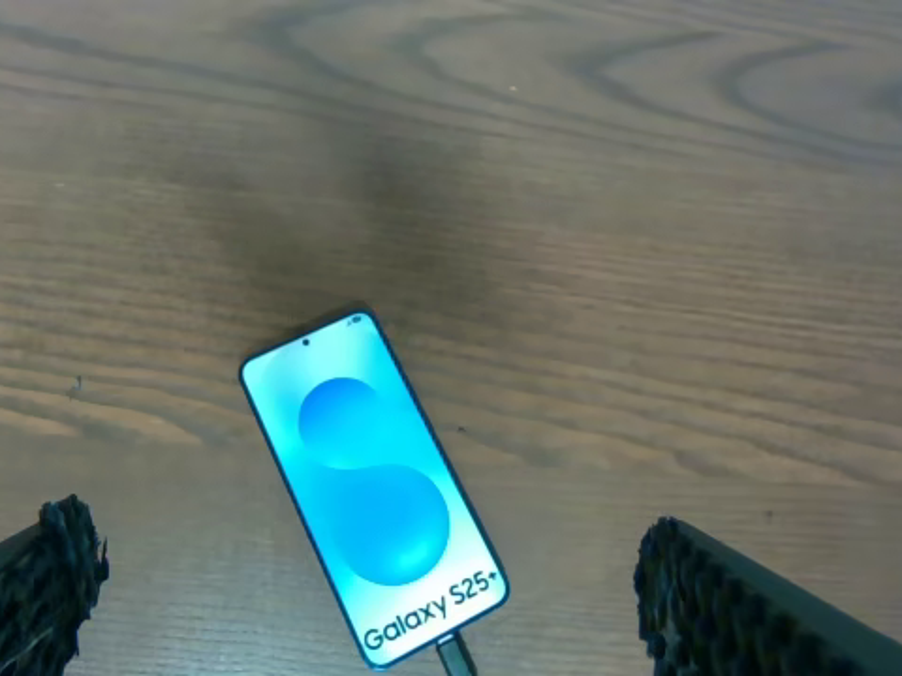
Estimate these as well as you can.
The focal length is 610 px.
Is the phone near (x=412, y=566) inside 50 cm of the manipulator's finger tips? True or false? True.
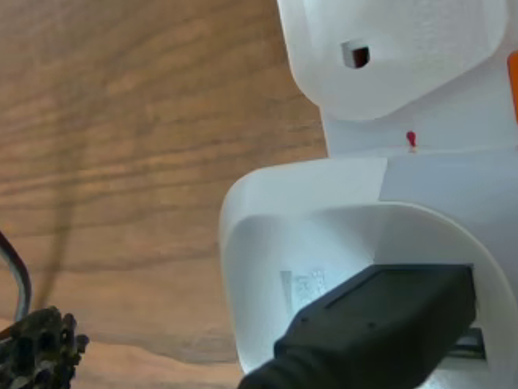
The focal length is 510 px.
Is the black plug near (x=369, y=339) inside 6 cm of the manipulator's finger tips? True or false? True.
